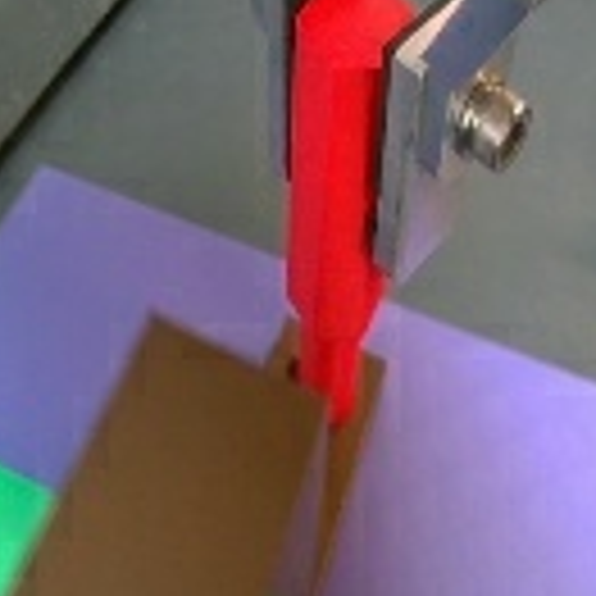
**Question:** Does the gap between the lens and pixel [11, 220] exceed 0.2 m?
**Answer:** Yes.

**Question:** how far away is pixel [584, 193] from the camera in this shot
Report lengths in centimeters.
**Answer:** 31.9 cm.

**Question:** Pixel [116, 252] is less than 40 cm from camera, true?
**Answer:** Yes.

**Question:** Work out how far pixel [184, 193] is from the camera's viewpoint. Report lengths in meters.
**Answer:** 0.323 m.

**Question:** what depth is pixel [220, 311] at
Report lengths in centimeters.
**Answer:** 21.8 cm.

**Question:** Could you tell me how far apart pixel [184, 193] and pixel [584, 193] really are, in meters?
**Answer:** 0.180 m.

